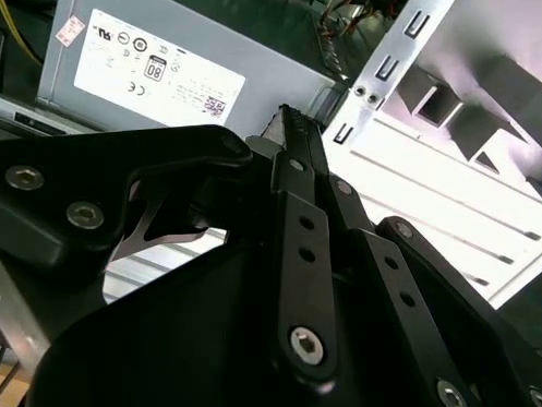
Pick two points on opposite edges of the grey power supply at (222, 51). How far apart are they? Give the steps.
Actual span ≈ 13.9 cm
Endpoints: (55, 14), (339, 77)
Span in the image = √((339 − 55)² + (77 − 14)²) = 291 px
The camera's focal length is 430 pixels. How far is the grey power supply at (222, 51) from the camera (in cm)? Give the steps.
Depth = focal length × actual span ÷ span in the image = 430 × 13.9 ÷ 291 = 20.5 cm
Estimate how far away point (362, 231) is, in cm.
10.5
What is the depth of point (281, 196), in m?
0.102
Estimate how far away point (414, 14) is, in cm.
18.0
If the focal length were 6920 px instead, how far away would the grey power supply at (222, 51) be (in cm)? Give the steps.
Depth = focal length × actual span ÷ span in the image = 6920 × 13.9 ÷ 291 = 330.5 cm
